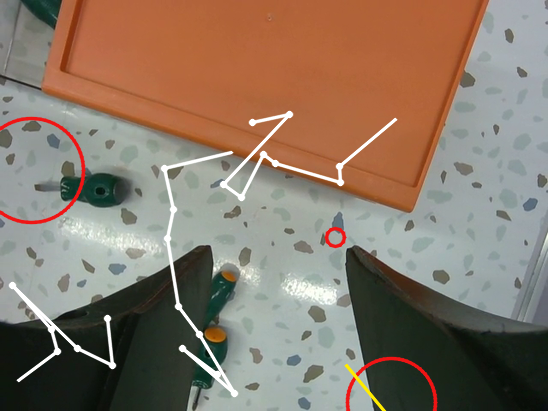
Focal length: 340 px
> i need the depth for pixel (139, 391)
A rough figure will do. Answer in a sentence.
From the lens, pixel (139, 391) is about 74 millimetres away.
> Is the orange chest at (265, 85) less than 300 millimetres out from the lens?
Yes.
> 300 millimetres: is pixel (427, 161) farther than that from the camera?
No.
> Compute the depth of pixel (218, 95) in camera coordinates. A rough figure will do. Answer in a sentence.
The depth at pixel (218, 95) is 196 millimetres.
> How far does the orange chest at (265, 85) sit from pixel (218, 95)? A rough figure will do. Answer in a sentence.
The segment joining pixel (218, 95) and the orange chest at (265, 85) has a length of 28 millimetres.
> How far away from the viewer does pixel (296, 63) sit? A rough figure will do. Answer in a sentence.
From where the picture was taken, pixel (296, 63) is about 194 millimetres away.
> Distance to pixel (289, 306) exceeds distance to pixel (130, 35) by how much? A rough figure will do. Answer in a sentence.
Relative to the camera, pixel (289, 306) is deeper than pixel (130, 35) by 165 millimetres.
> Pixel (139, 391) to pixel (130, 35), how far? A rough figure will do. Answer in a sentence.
Going straight from pixel (139, 391) to pixel (130, 35) covers 193 millimetres.
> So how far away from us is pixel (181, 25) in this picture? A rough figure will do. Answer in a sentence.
From the lens, pixel (181, 25) is about 192 millimetres away.
